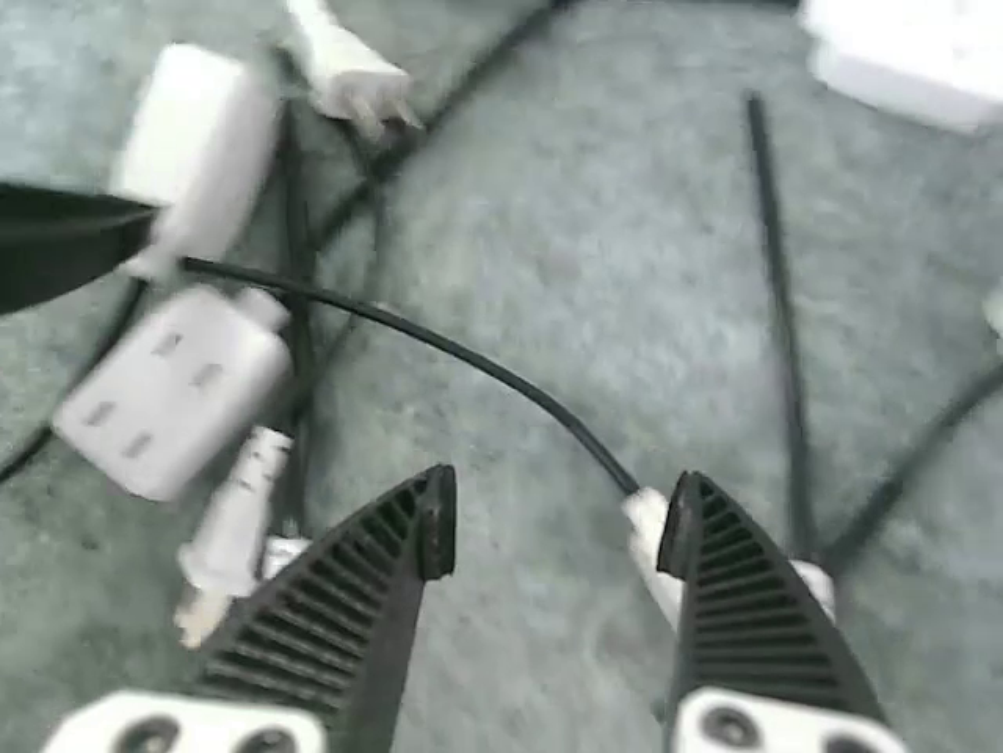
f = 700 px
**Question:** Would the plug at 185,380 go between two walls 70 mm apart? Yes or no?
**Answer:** yes

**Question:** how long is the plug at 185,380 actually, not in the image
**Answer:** The longest side of the plug at 185,380 is approximately 56 mm.

